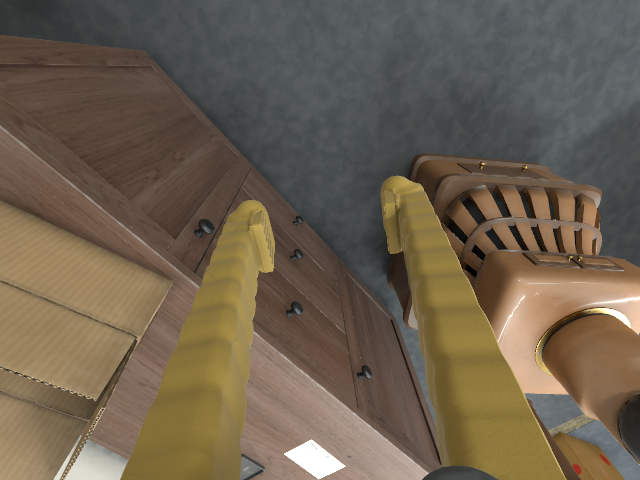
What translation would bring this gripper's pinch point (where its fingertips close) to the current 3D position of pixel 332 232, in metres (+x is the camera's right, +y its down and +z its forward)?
(0.048, -0.017, 1.180)

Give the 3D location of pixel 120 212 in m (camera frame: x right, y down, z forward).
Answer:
(-0.302, -0.042, 0.514)

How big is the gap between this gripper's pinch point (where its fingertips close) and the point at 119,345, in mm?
315

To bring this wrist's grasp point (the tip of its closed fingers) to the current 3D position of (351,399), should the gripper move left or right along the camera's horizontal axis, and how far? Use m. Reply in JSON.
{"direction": "right", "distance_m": 0.064}

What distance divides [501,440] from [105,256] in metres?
0.543

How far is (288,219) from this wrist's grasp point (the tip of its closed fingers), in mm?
930

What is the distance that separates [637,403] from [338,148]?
3.394 ft

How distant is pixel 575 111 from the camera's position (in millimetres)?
1234

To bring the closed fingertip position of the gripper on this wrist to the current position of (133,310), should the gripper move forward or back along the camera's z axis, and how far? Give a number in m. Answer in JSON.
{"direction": "forward", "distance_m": 0.209}

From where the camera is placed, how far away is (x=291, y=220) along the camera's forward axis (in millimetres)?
1175

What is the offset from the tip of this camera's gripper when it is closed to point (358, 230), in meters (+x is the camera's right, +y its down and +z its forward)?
(0.156, -0.025, 1.181)

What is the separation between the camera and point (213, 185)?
2.814 ft

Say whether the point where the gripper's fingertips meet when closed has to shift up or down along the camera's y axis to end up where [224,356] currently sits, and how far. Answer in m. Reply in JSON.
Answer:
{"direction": "down", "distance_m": 0.049}

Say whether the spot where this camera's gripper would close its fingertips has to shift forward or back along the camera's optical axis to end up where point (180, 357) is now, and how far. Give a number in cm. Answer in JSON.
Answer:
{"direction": "back", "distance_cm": 13.2}

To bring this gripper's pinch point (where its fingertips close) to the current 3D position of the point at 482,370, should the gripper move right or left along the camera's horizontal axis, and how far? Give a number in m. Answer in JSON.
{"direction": "right", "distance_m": 0.033}

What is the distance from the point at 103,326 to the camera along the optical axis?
40.0 cm

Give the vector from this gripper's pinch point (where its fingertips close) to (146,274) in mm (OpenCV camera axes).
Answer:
(-262, 66, 271)

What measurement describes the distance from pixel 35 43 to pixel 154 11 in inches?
22.42

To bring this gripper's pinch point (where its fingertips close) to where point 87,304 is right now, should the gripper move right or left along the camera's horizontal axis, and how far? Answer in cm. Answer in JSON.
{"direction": "left", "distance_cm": 28.5}

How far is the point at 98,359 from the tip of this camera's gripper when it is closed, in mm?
309
